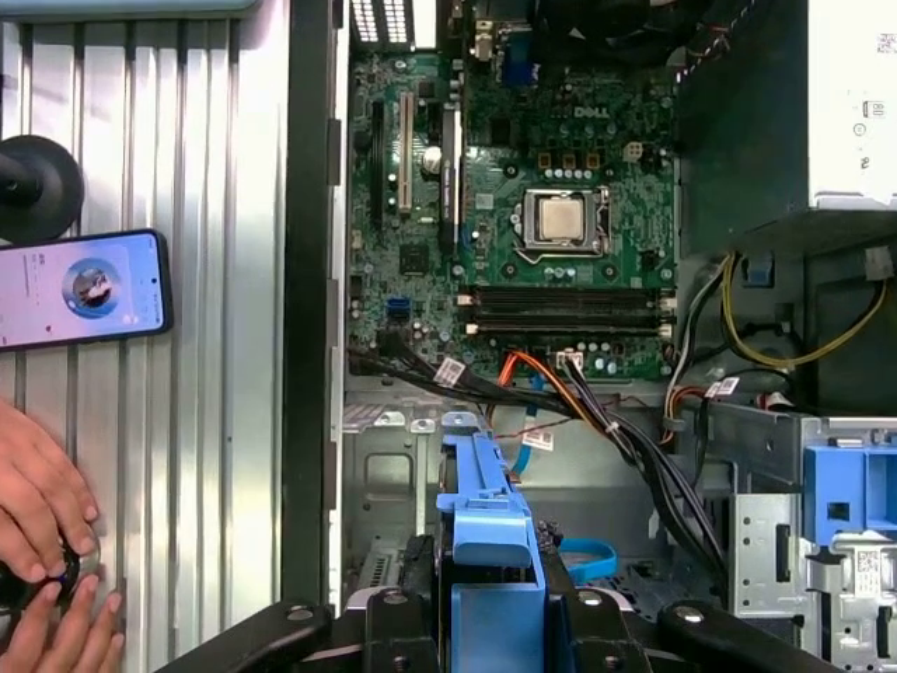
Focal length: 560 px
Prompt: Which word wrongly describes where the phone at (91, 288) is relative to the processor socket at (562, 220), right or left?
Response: Right.

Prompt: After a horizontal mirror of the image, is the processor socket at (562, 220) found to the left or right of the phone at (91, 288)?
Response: Left.

